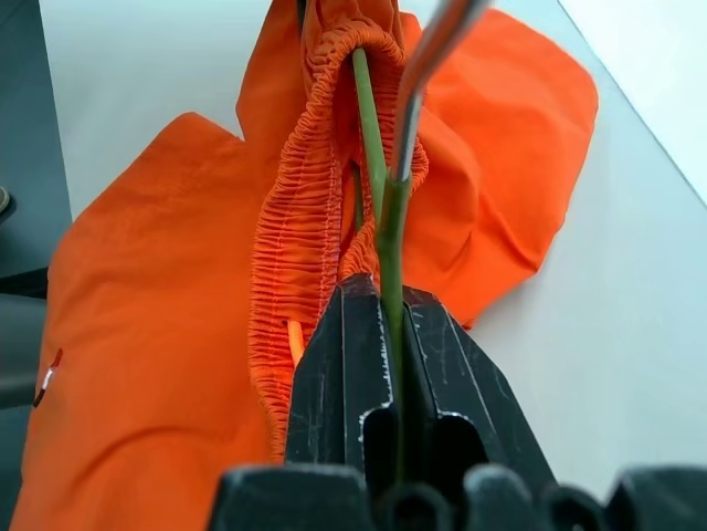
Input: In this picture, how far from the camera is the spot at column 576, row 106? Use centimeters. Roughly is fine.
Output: 25 centimeters
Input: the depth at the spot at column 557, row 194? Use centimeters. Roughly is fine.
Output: 21 centimeters
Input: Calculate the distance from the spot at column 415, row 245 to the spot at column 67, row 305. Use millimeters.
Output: 178 millimeters
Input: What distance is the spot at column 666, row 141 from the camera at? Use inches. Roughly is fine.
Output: 10 inches
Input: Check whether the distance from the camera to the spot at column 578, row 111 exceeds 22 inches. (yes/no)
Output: no
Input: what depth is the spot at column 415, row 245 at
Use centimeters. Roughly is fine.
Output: 20 centimeters
